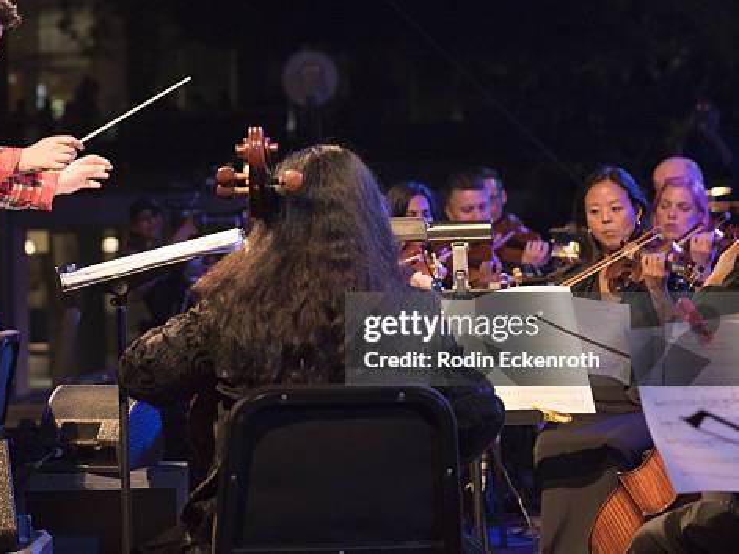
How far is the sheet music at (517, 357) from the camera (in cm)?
555.9
